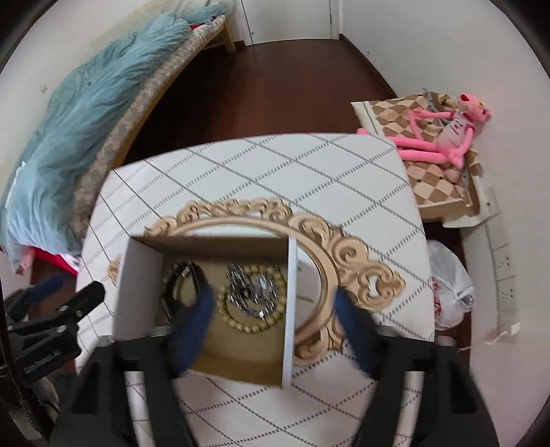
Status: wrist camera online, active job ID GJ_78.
Query: i need the depth for the pink plush toy at pixel column 443, row 134
Result: 17.0 in
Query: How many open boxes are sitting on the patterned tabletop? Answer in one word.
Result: One
Query: Estimate the distance from the camera to the white plastic bag at pixel column 450, row 289.
Result: 16.1 in
Query: What distance separates point column 364, row 64 from the camera?
Result: 42.7 in
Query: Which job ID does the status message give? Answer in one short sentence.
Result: The active job ID is GJ_78.
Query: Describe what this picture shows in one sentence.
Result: An open box holding a few small items, including a beaded strand, sits on a table with a diamond-patterned cover in a room with a bed, a pink plush toy and a dark floor.
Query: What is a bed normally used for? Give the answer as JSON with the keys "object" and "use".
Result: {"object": "bed", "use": "sleeping or resting"}
